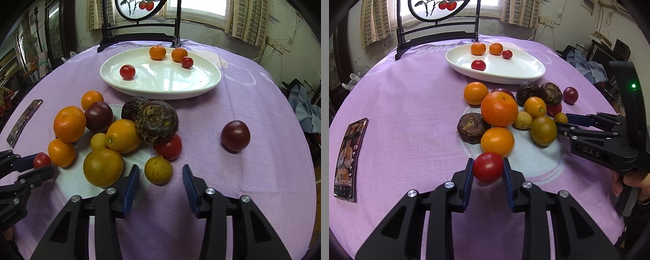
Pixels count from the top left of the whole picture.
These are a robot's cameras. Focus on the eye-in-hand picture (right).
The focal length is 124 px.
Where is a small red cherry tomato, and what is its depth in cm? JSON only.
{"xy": [488, 167], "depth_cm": 10.4}
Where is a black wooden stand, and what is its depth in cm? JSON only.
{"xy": [437, 38], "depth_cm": 38.5}
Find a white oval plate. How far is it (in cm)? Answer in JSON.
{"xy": [509, 80], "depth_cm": 20.4}
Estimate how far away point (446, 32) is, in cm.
37.9
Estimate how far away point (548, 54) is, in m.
0.44
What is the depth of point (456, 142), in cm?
15.1
